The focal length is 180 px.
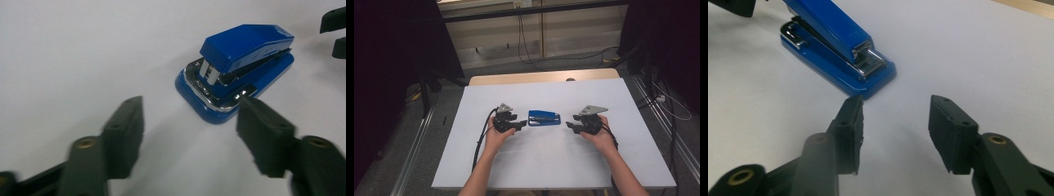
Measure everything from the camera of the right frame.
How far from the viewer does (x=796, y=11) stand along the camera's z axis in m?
0.159

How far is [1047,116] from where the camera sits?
0.136 metres

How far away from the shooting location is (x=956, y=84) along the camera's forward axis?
158 mm

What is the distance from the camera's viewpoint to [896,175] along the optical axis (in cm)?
11.2

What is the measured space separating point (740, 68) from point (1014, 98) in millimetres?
254

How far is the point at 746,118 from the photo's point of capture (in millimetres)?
139

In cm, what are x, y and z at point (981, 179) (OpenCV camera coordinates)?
(3.8, 3.0, 6.6)

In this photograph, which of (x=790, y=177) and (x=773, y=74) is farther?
(x=773, y=74)

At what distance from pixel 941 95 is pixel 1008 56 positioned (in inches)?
3.65

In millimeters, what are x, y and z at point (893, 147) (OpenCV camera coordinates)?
(9, 34, 124)

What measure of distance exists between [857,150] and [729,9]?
7.59 inches

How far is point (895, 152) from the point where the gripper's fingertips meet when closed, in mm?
30

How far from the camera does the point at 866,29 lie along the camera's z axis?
0.698 feet

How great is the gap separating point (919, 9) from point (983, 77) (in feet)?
0.435

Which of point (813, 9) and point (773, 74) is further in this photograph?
point (773, 74)

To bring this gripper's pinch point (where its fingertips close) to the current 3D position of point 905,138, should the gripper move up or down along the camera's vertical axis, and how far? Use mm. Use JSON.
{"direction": "down", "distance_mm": 21}

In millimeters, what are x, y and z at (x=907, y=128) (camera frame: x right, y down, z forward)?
(20, 23, 132)

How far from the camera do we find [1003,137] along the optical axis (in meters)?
0.067

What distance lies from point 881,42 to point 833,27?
0.227 ft

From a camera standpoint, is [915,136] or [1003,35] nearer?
[915,136]

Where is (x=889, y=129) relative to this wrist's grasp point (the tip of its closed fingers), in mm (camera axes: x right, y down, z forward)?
(-2, 15, 20)

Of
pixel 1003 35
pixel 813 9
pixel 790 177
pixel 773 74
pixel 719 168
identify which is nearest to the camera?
pixel 790 177

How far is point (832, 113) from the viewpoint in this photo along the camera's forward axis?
141 mm

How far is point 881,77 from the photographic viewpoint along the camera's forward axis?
0.150 metres

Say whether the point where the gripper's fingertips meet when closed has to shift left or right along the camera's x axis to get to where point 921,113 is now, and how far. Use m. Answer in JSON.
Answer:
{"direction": "right", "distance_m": 0.024}

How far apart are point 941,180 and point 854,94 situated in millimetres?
87

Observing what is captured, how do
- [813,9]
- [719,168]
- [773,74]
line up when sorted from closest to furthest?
[719,168]
[813,9]
[773,74]
